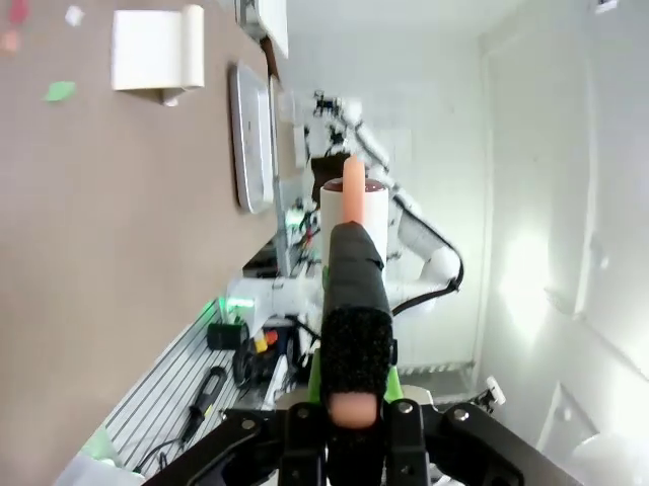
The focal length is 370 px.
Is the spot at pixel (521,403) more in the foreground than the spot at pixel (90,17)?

nope

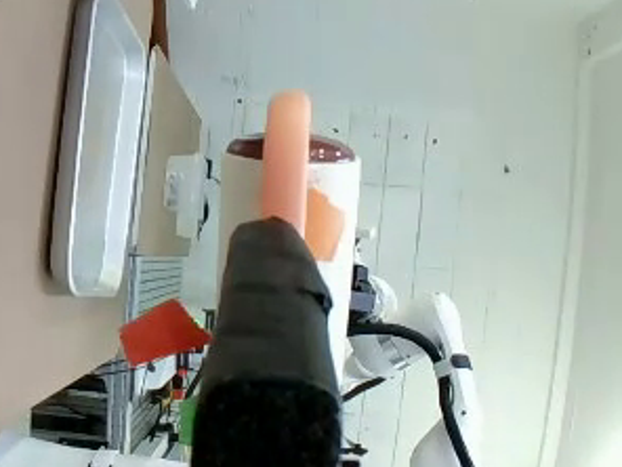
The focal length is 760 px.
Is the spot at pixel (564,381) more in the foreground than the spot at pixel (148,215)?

nope

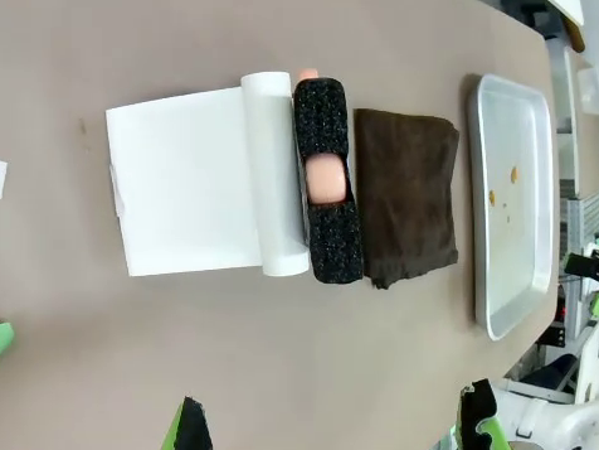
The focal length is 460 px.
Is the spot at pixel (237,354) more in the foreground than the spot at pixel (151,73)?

nope

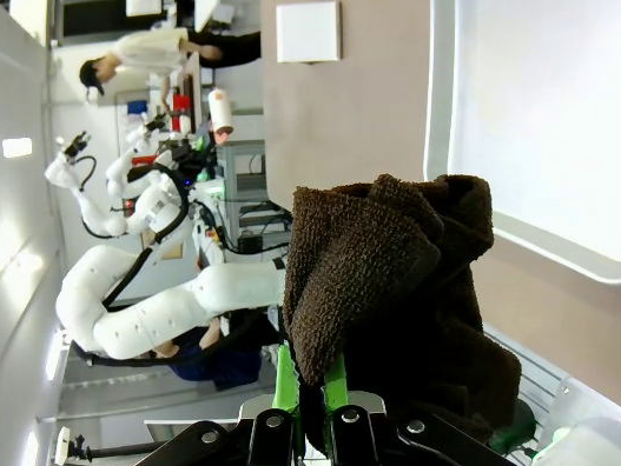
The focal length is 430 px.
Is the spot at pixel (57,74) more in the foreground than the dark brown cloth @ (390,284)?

nope

